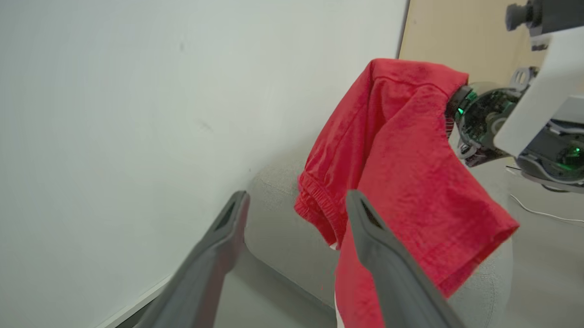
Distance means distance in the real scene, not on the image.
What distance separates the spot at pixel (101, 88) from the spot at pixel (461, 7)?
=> About 1.402m.
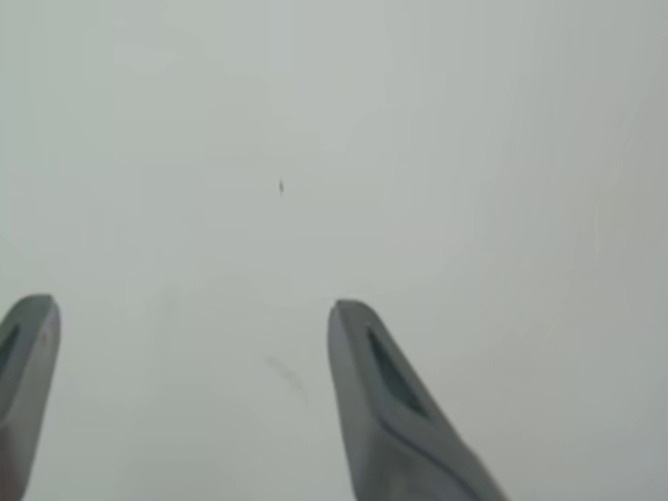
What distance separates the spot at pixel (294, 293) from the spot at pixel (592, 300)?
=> About 0.234m.
